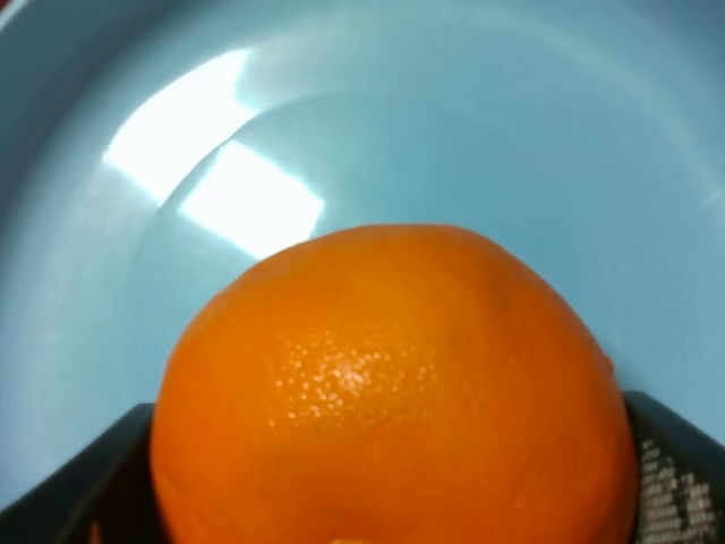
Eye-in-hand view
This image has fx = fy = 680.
Input: the point at (209, 183) vs the point at (365, 345), which is further away
Output: The point at (209, 183).
Input: What's the spatial distance between the point at (209, 183) and the point at (100, 184), in mm?
Output: 29mm.
Input: What's the distance between the point at (350, 507) and the point at (553, 252), in mm?
Output: 97mm.
Input: Next, the distance between the point at (365, 345) and the point at (650, 85). (Unit: mm)
Output: 112mm.
Input: Check if the point at (350, 507) is closer to camera than the point at (650, 85).
Output: Yes.
Input: Does the point at (100, 184) fall at a range of less than 400mm from the camera?
Output: Yes.
Input: What distance separates the point at (553, 252) from the camera, in mm?
Output: 161mm.
Input: what is distance of the point at (597, 273) to the camera
(Unit: mm)
Output: 159mm.
